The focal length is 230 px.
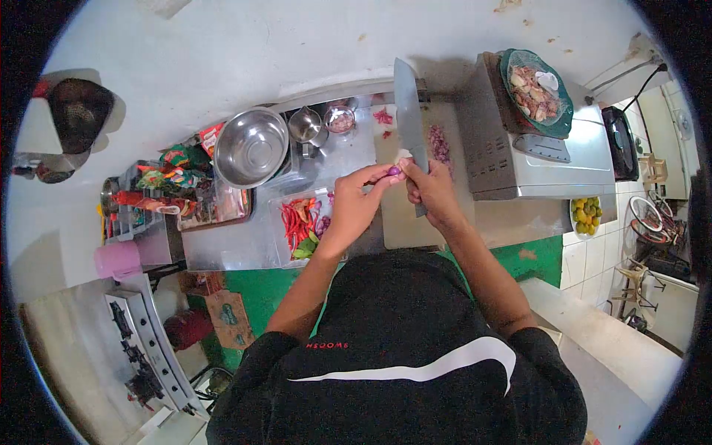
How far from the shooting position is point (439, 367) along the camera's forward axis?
0.649 feet

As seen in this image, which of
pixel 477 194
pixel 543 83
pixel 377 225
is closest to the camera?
pixel 543 83

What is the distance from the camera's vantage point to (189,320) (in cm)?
149.5

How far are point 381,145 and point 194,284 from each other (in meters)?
1.734

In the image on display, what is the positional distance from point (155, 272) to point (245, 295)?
787mm

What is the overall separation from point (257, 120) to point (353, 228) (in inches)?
17.06

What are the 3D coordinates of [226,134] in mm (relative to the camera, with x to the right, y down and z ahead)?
(-368, -262, 535)

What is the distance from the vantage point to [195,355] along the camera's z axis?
5.104ft

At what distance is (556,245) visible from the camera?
1.296 meters

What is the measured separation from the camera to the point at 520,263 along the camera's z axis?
1.318m

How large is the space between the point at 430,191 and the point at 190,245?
2.901ft

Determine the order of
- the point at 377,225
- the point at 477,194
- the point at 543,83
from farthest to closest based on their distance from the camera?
the point at 377,225, the point at 477,194, the point at 543,83

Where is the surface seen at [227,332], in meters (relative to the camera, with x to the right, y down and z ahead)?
(-1.109, 0.915, 1.590)

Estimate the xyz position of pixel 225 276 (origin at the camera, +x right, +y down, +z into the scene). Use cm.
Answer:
(-98.3, 37.5, 149.8)

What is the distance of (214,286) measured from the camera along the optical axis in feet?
4.849

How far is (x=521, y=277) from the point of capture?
4.447ft

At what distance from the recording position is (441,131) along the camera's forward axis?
60.3 centimetres

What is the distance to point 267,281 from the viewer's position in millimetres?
1504

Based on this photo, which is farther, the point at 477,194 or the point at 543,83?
the point at 477,194

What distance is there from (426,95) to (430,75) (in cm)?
7.4

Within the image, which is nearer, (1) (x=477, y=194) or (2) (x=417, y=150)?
(2) (x=417, y=150)

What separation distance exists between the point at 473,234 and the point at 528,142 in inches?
9.98
